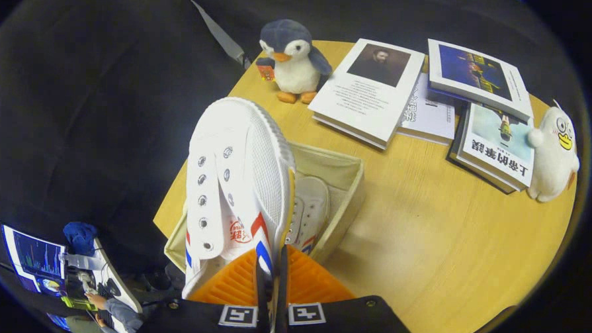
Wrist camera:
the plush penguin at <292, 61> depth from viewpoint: 40.1 cm.
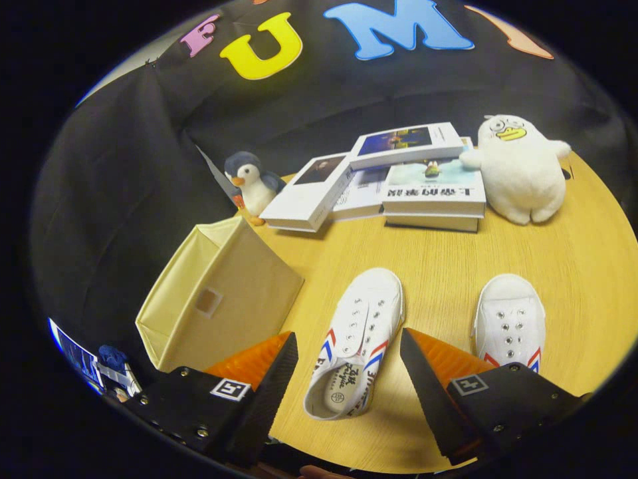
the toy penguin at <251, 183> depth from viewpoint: 55.5 cm.
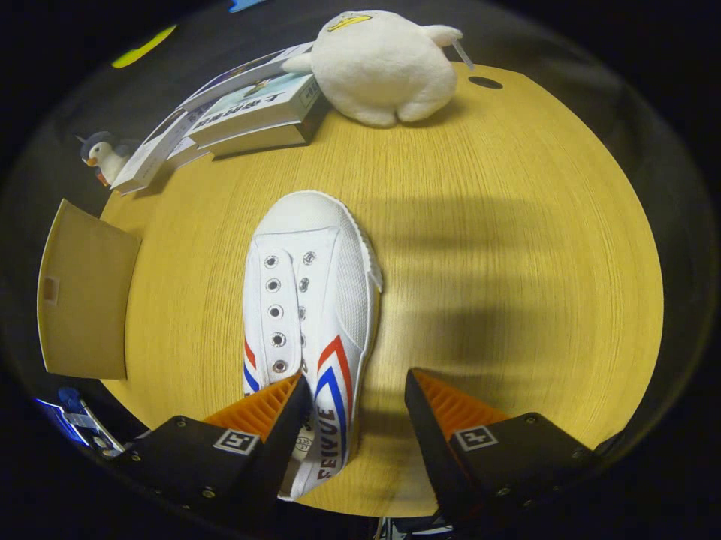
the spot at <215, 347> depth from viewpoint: 19.8 cm.
